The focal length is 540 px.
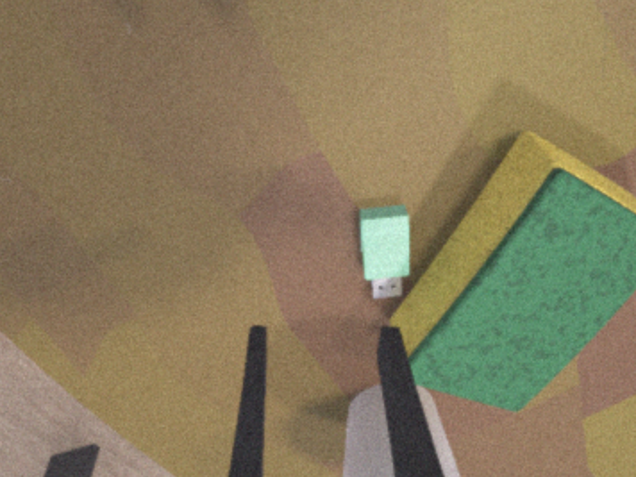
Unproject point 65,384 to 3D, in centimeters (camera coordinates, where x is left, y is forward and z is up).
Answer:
(13.9, 26.9, -8.3)

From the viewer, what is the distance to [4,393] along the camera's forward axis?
1.60 metres

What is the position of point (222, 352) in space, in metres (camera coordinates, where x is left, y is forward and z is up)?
(0.046, 0.253, -0.055)

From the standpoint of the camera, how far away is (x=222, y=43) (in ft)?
0.56

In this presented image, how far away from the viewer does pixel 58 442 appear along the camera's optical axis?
1.75 meters

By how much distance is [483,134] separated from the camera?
0.630 feet

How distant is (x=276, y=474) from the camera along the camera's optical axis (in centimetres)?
31.8

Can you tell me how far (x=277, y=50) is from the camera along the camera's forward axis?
0.567 feet

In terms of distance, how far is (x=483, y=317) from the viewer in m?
0.19

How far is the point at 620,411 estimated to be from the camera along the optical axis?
0.30 m
